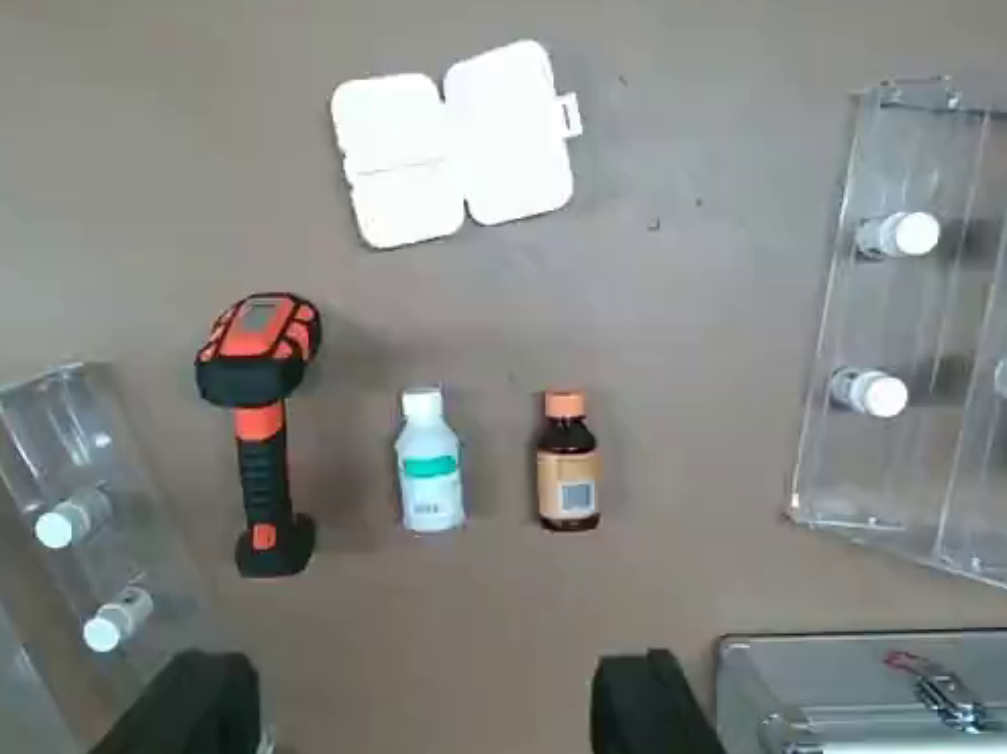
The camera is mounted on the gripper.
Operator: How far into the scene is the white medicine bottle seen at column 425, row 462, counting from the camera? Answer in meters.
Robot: 0.559 meters.
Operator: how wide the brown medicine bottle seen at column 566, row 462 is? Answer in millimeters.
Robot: 47 millimeters.
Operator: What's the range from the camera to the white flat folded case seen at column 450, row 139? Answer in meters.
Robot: 0.541 meters.
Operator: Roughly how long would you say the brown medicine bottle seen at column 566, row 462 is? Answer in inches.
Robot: 3.9 inches.
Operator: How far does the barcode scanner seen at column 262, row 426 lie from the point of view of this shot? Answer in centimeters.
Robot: 51.8 centimeters.
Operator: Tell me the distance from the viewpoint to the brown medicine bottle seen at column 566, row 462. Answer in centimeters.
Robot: 56.0 centimeters.
